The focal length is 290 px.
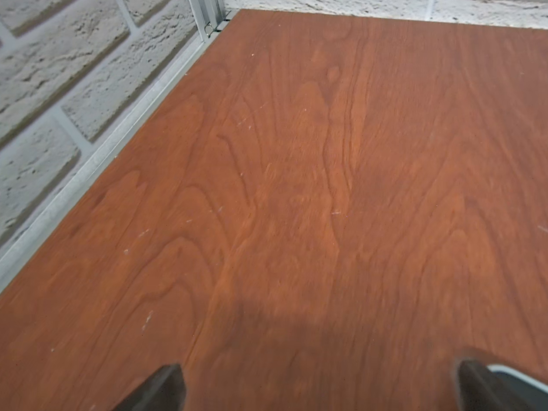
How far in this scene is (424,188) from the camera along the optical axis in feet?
0.608

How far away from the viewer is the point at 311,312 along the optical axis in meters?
0.154

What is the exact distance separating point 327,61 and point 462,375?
0.927 feet

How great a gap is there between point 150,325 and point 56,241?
9.6 cm

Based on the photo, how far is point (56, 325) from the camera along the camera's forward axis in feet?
0.590

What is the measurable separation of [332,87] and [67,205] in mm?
244

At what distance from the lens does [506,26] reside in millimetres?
288

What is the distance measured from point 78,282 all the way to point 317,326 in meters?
0.143

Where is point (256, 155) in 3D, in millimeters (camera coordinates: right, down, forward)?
(-11, -35, 230)

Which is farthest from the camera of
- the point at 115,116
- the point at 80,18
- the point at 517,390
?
the point at 115,116

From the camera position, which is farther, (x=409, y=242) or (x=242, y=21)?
(x=242, y=21)

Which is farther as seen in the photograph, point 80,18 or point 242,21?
point 242,21

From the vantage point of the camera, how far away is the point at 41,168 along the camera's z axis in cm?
27.3

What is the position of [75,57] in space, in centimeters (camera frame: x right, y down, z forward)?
(-16.4, -11.7, 28.0)

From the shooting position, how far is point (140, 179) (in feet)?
0.781

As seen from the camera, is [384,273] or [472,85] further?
[472,85]

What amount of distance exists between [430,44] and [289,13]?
179 mm

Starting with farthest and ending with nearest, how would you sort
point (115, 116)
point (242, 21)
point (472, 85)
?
point (242, 21), point (115, 116), point (472, 85)

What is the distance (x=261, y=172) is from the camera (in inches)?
8.62

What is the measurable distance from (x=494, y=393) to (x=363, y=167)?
0.511 feet

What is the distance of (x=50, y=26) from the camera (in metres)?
0.259

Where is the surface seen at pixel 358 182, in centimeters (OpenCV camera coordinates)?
(6.0, -1.5, 19.8)

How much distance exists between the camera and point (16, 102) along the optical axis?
250 millimetres
